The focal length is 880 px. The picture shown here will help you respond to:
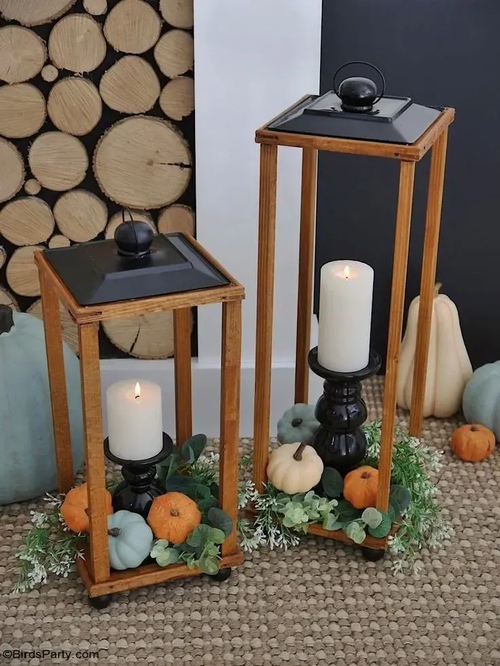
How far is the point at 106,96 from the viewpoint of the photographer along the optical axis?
1.73 meters

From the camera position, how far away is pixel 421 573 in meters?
1.51

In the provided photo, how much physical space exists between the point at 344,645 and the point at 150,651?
0.30 meters

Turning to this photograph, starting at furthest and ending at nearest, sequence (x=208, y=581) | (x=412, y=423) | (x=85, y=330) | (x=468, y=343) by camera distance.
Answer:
(x=468, y=343), (x=412, y=423), (x=208, y=581), (x=85, y=330)

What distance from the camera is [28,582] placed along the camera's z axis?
1.46 meters

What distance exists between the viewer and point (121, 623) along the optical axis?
4.57ft

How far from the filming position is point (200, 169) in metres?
1.74

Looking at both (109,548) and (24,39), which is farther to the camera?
(24,39)

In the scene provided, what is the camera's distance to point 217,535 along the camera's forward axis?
4.61ft

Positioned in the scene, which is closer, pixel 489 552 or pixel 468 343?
pixel 489 552

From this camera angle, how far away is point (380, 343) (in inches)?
86.1

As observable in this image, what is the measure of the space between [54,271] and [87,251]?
63mm

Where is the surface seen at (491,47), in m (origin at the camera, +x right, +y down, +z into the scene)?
(0.52, -0.61, 1.88)

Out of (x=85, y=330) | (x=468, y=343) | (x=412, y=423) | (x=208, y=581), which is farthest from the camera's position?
(x=468, y=343)

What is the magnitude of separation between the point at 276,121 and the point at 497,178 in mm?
823

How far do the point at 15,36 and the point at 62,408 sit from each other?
0.73 metres

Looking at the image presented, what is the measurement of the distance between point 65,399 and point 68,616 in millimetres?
357

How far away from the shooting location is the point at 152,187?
1.80m

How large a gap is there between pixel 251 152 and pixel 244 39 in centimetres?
21

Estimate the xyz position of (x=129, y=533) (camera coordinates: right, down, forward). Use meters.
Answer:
(-0.19, 0.32, 1.39)

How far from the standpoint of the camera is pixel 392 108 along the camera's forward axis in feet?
4.47

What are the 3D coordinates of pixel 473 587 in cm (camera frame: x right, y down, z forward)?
(38, 43, 148)

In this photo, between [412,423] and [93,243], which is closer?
[93,243]
